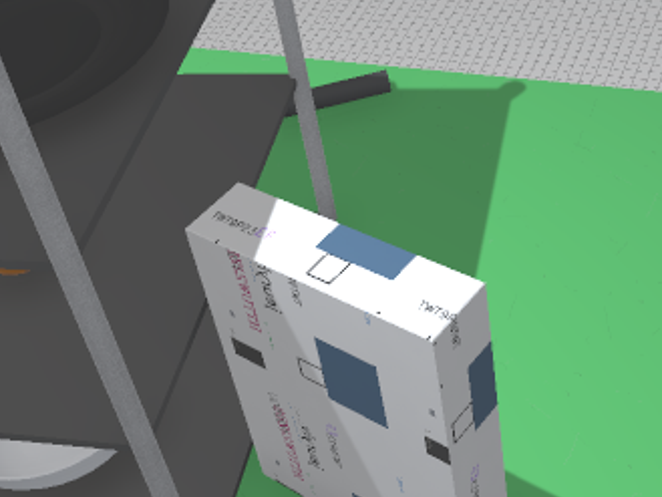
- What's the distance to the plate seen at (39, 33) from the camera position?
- About 86.1 centimeters
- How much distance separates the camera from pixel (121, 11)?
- About 85.4 centimeters
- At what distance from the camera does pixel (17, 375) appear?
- About 85.2 centimeters
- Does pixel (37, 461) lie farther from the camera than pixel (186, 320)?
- Yep
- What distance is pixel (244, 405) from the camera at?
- About 91.1 centimeters
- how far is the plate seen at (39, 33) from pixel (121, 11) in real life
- About 6.3 centimeters
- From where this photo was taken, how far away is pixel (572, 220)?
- About 113.6 centimeters
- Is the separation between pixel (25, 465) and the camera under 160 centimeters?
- Yep
